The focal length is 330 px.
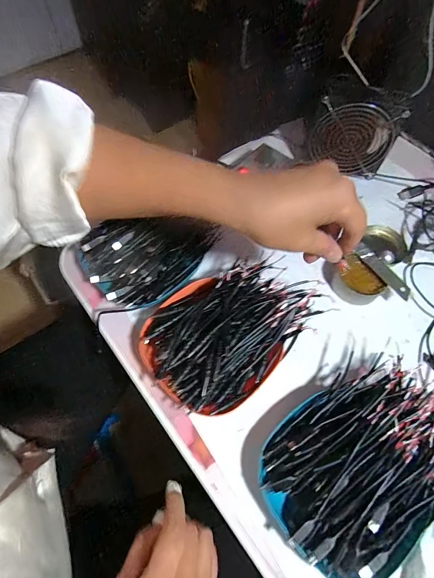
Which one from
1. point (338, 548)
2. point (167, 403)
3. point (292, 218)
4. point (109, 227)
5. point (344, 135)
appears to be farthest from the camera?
point (344, 135)

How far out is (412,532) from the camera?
27.9cm

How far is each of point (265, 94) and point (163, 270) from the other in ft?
1.680

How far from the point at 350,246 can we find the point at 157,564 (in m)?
0.301

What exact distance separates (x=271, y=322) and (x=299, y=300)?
0.040 meters

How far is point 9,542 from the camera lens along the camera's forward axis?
8.87 inches

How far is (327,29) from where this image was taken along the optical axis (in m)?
0.564

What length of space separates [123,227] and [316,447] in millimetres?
313

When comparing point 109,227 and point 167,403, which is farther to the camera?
point 109,227

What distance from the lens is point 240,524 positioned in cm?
30.3

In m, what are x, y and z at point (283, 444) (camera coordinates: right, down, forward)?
(0.062, 0.146, 0.305)

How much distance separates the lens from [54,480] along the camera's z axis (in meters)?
0.309

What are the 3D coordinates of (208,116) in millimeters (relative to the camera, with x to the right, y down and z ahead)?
(-20, -407, 766)

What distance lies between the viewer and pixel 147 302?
373mm

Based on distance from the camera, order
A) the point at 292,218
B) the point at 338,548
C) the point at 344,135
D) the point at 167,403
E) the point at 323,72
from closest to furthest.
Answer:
the point at 292,218 → the point at 338,548 → the point at 167,403 → the point at 344,135 → the point at 323,72

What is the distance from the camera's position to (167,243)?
0.397 meters

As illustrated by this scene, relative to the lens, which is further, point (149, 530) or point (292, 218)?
point (149, 530)

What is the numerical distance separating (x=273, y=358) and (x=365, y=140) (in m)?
0.347

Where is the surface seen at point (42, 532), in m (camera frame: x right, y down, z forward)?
(-0.141, 0.197, 0.263)

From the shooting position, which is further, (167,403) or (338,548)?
(167,403)

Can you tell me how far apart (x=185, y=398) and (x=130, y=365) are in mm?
86

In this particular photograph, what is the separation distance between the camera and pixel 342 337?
0.397m

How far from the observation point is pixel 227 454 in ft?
1.086
